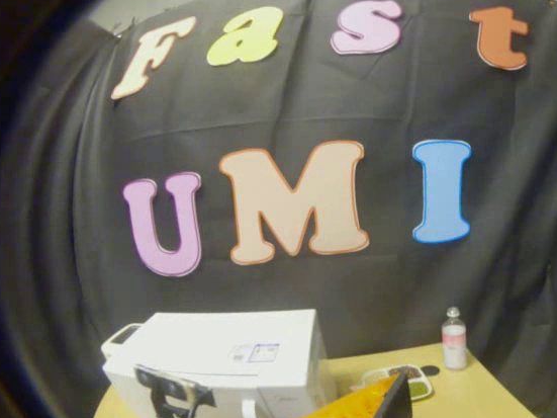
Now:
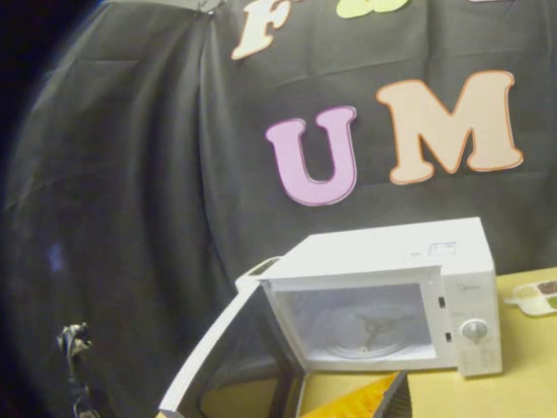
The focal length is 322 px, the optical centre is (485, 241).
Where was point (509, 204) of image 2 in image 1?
[356, 288]
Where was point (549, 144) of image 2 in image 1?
[400, 222]
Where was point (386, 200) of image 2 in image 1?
[235, 276]
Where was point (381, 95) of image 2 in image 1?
[224, 164]
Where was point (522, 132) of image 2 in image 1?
[370, 209]
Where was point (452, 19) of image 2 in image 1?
[313, 75]
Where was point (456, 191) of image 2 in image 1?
[301, 273]
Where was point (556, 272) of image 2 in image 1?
[409, 355]
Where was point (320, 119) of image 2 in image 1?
[169, 184]
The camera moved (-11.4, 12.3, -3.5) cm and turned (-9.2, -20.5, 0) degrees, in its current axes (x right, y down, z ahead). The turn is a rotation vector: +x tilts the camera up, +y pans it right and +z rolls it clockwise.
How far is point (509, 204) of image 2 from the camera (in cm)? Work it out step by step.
Match in image 1: (356, 288)
Lens distortion: too large to triangulate
Depth by eye ≈ 90.5 cm
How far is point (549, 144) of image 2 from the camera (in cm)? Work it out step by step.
Match in image 1: (400, 222)
Lens distortion: too large to triangulate
Depth by eye ≈ 84.7 cm
